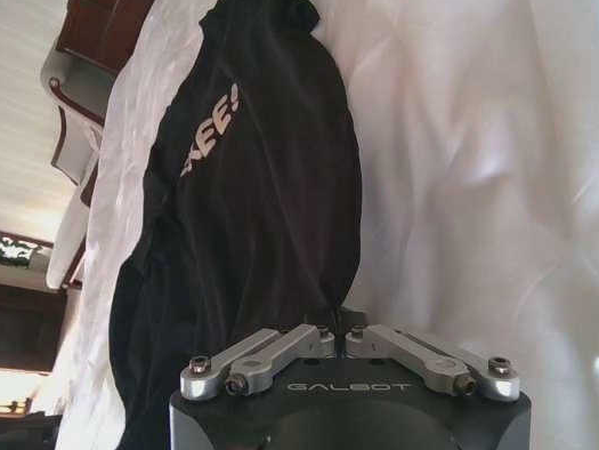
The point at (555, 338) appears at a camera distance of 7 in.
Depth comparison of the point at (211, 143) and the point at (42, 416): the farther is the point at (42, 416).
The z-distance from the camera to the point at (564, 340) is 7 in.
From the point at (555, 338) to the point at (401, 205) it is 5 in.
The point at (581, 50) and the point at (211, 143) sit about 18 in from each other.
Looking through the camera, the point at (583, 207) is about 7 in away.
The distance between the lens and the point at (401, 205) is 11 in.
